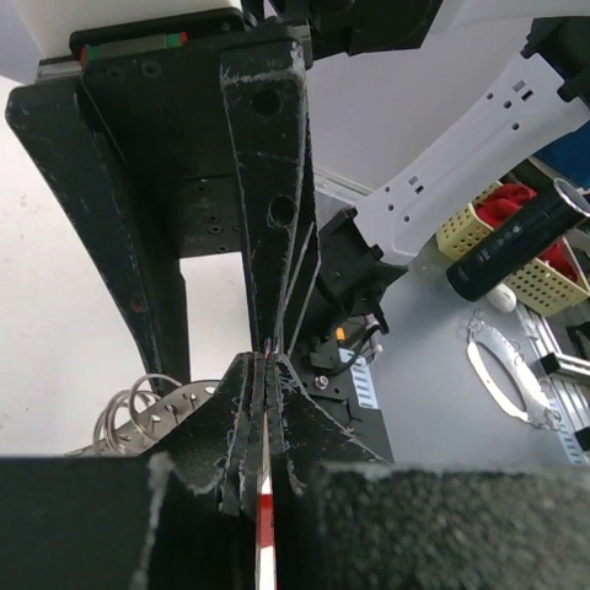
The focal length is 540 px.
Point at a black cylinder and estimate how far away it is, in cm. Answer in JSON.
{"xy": [556, 212], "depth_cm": 72.0}
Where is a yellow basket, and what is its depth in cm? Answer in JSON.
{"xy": [545, 289], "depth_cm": 91.6}
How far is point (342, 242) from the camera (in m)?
0.513
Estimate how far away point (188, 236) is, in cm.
21.2
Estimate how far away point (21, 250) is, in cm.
47.1
